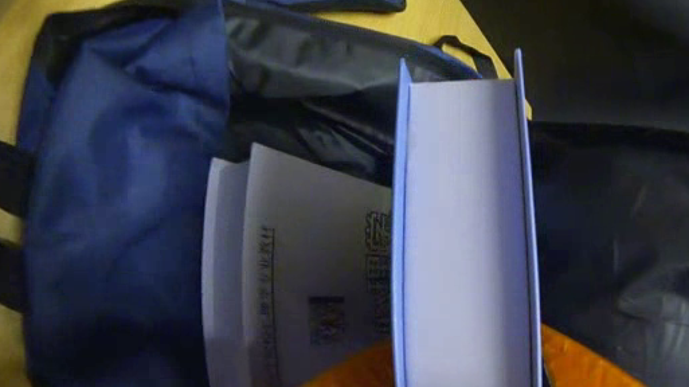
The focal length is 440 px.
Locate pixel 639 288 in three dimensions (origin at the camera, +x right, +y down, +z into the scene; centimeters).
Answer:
(13.0, 5.4, 15.5)

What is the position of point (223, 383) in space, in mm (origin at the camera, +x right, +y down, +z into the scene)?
(-57, 90, 160)

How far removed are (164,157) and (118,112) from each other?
0.099 feet

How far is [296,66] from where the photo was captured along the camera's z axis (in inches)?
7.39

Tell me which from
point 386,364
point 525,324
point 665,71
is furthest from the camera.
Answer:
point 665,71

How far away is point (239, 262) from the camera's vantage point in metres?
0.162

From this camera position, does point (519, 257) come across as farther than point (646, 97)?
No

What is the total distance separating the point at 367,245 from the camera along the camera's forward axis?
20.1 cm

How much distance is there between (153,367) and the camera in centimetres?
15.5

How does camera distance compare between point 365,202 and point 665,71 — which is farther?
point 665,71

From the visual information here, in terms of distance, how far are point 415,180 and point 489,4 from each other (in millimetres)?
443

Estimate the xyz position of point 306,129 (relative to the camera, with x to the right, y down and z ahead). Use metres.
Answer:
(-0.021, -0.038, 0.228)

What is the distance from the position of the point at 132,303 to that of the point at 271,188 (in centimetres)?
8.3

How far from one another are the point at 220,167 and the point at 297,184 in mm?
37

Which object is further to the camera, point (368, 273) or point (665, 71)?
point (665, 71)

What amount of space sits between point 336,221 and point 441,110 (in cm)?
8.8

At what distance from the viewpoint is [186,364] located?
167 mm

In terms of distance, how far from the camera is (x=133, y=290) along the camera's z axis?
6.18 inches

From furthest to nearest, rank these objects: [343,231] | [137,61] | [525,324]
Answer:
[343,231], [137,61], [525,324]

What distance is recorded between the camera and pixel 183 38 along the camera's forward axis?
16.4 centimetres

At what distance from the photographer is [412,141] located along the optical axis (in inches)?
4.77

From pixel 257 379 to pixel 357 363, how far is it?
5.2 cm

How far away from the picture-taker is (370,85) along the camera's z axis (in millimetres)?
201
